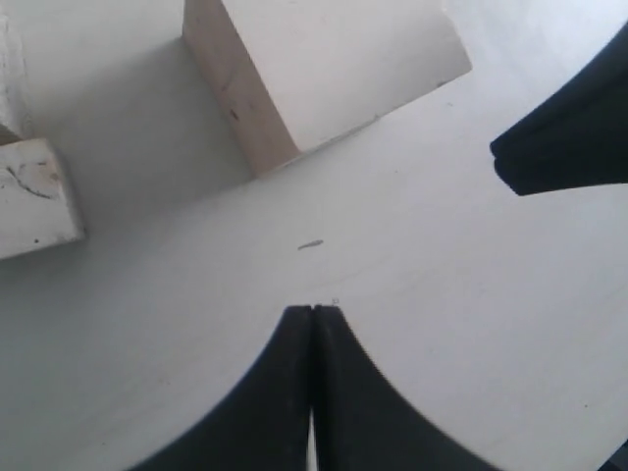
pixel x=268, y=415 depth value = 71 millimetres.
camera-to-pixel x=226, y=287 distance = 236 millimetres.
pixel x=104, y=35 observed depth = 224 millimetres.
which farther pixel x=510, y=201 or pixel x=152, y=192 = Pixel x=510, y=201.
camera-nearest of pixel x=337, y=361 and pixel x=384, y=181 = Pixel x=337, y=361.
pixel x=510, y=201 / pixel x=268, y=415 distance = 254 millimetres.
